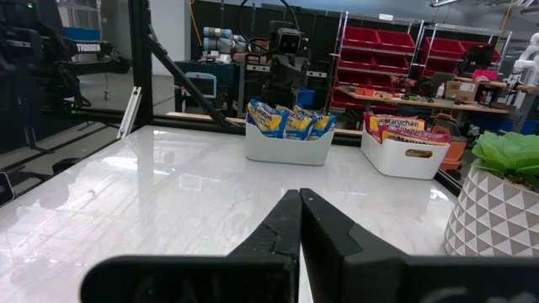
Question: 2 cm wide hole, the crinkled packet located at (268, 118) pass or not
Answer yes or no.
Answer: No.

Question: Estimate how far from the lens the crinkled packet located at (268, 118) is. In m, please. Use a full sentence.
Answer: From the lens, the crinkled packet located at (268, 118) is about 0.557 m away.

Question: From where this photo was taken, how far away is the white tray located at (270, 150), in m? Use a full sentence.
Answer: The white tray located at (270, 150) sits 0.585 m from the camera.

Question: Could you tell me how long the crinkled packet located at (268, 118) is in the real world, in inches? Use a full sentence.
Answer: At full length, the crinkled packet located at (268, 118) measures close to 3.3 in.

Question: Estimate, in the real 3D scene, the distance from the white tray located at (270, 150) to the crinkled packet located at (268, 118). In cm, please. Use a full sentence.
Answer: The white tray located at (270, 150) and the crinkled packet located at (268, 118) are 7.1 cm apart.

